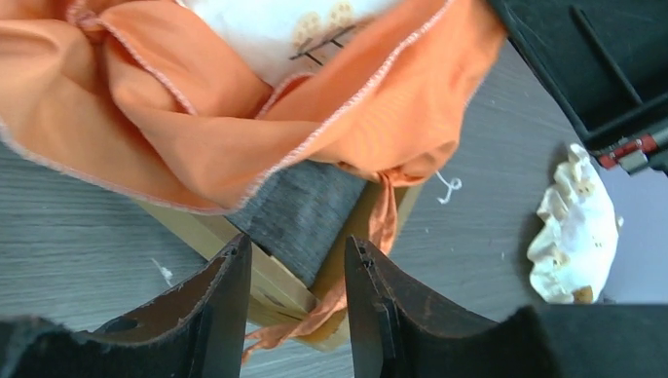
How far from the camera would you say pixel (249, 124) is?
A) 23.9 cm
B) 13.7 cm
B
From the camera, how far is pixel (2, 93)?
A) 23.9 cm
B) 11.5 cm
B
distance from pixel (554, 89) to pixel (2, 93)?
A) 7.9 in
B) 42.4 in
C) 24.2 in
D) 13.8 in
A
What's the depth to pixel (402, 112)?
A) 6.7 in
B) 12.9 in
A
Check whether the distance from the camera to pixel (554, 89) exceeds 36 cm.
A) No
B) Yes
A
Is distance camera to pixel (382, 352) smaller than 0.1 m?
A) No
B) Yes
B
